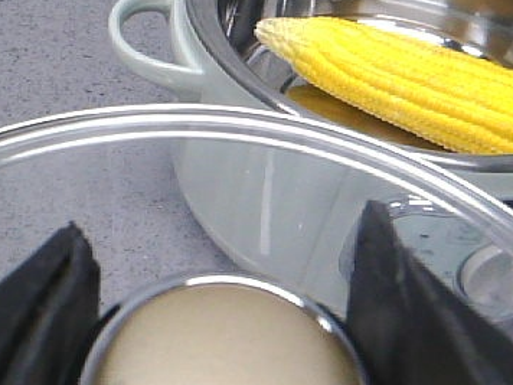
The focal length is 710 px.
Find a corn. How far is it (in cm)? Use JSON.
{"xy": [470, 104], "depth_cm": 35.7}
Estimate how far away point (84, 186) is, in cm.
41.0
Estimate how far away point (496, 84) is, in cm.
35.9
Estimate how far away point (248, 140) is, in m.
0.202
